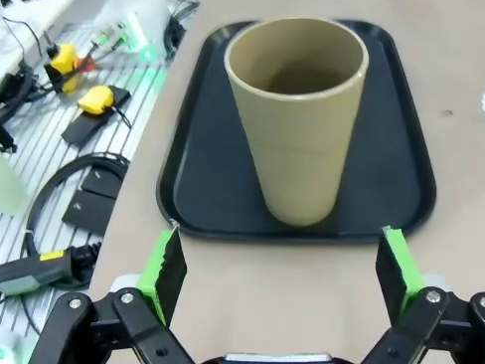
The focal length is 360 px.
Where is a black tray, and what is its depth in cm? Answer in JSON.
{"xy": [209, 192], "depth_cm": 34.1}
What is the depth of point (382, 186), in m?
0.330
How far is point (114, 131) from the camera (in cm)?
61.2
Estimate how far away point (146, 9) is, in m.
0.705
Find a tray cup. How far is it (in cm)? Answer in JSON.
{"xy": [295, 71], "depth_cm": 26.8}
